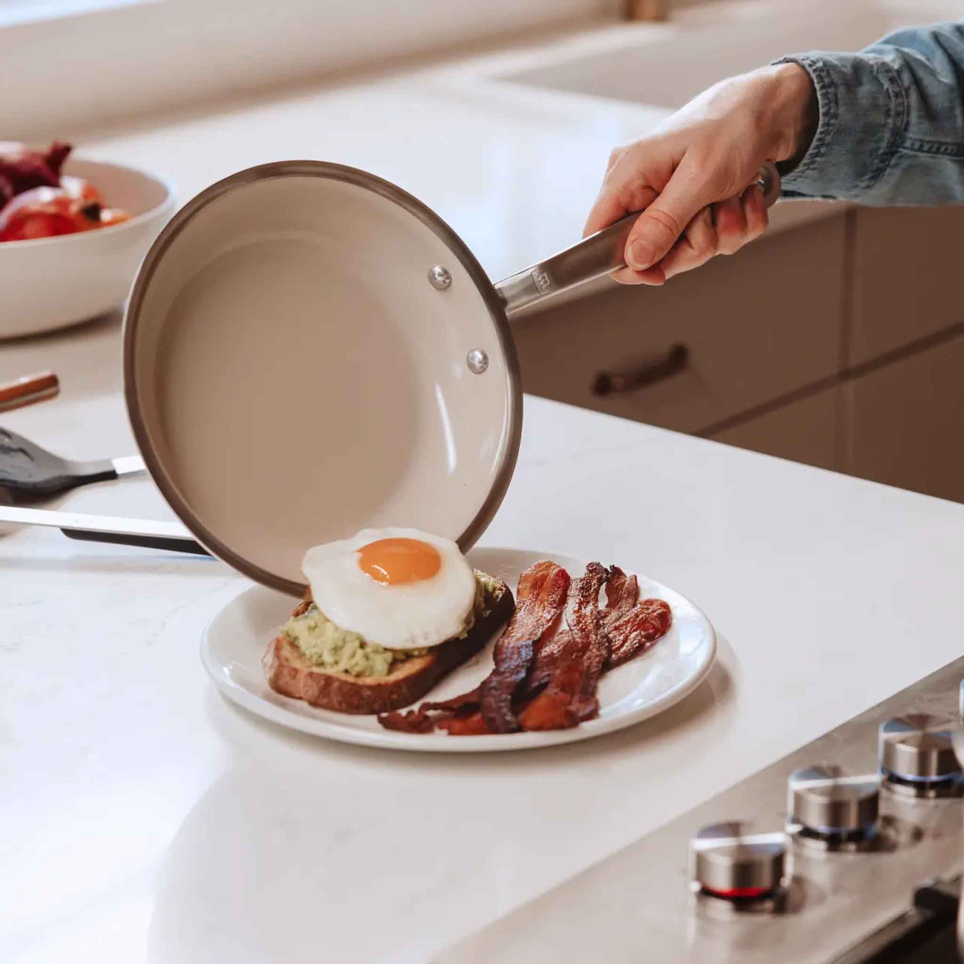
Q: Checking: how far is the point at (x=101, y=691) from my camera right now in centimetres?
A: 113.7cm
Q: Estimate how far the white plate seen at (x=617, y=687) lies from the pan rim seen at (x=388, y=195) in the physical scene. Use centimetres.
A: 30.4cm
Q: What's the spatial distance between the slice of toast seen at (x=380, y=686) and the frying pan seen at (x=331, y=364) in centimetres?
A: 23.3cm
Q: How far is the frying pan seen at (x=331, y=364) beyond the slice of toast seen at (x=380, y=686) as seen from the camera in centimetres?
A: 16.7cm
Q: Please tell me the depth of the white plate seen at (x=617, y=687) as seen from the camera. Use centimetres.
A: 110.8cm
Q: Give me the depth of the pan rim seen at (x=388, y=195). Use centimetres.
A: 124.0cm
